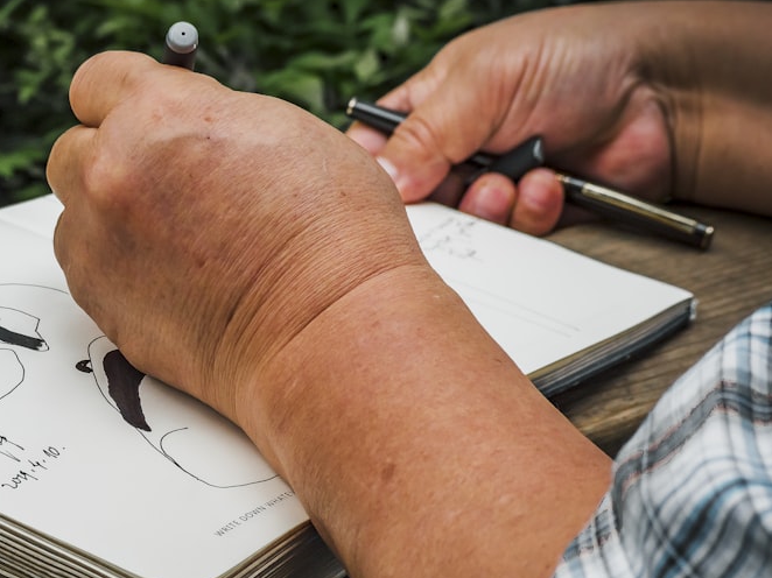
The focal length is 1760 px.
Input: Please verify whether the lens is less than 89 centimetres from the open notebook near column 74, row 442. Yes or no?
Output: yes
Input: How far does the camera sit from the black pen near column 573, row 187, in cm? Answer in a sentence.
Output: The black pen near column 573, row 187 sits 60.0 centimetres from the camera.
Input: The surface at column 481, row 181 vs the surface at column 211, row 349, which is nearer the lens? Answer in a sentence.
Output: Of the surface at column 481, row 181 and the surface at column 211, row 349, the lower depth value goes to the surface at column 211, row 349.
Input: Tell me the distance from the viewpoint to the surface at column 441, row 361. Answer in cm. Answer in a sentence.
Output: Relative to the camera, the surface at column 441, row 361 sits at a depth of 42.1 centimetres.
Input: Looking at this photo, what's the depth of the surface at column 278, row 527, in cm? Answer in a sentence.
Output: The surface at column 278, row 527 is at a depth of 42.5 centimetres.
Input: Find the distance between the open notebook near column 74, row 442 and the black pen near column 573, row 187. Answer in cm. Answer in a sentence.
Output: The 3D distance between the open notebook near column 74, row 442 and the black pen near column 573, row 187 comes to 23.8 centimetres.
